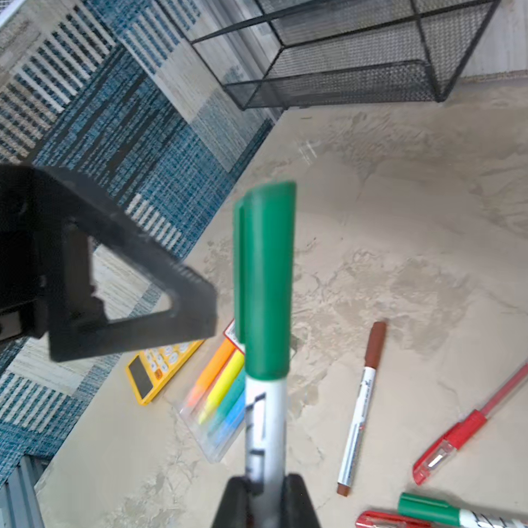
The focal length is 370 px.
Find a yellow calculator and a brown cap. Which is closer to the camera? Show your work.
Yellow calculator: pixel (156, 363), depth ≈ 49.8 cm
Brown cap: pixel (377, 335), depth ≈ 34.2 cm
Compare the depths: 34.2 < 49.8
Answer: brown cap
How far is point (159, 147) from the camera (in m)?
0.613
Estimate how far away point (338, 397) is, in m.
0.344
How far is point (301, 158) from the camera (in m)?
0.568
